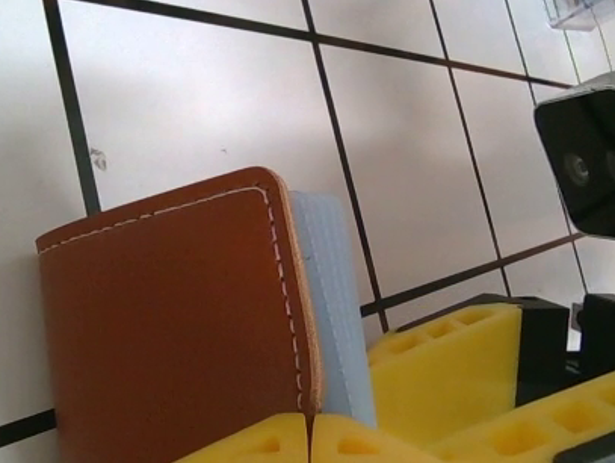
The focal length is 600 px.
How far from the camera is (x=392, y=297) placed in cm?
21.8

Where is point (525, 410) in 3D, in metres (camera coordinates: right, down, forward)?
(0.045, 0.037, 0.123)

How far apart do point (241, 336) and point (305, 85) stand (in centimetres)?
13.2

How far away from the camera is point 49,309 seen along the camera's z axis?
4.75 inches

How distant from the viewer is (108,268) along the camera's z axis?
0.109 m

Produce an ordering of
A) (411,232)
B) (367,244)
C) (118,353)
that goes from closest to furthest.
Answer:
(118,353) → (367,244) → (411,232)

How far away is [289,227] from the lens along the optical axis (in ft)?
0.305

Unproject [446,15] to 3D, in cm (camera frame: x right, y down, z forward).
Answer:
(7.0, -10.9, 30.2)

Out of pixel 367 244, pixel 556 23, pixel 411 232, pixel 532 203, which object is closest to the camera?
pixel 367 244

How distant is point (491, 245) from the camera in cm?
28.2

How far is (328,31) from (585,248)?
23.7cm

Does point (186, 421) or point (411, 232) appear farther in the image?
point (411, 232)

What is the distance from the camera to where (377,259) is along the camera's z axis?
0.216m

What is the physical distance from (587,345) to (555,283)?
6.19 inches

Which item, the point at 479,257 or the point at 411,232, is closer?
the point at 411,232

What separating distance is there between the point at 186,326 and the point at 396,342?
3.68 inches

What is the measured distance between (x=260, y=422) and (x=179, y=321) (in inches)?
0.93

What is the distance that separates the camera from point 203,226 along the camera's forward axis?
0.323ft

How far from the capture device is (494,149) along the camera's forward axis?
307 mm

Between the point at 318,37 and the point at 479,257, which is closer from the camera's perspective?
the point at 318,37

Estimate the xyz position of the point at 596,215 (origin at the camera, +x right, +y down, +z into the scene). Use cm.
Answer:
(7.8, -0.4, 16.1)

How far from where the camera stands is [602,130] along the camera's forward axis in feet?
0.486
